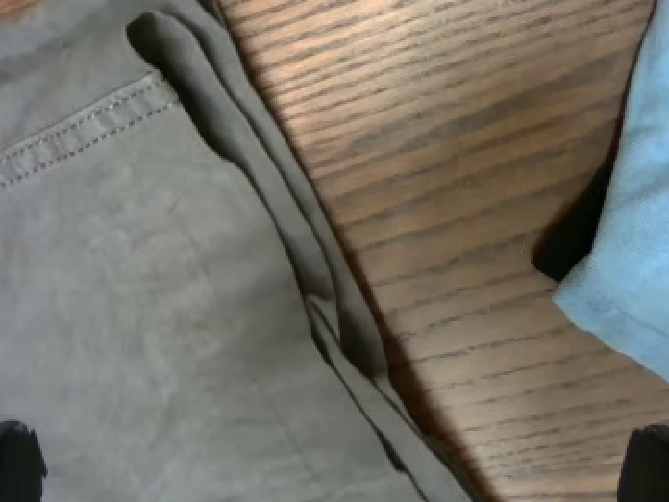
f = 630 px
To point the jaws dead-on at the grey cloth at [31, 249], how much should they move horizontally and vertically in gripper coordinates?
Left by 10.5 cm; down by 2.5 cm.

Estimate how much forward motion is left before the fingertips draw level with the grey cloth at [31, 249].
About 12.1 cm.

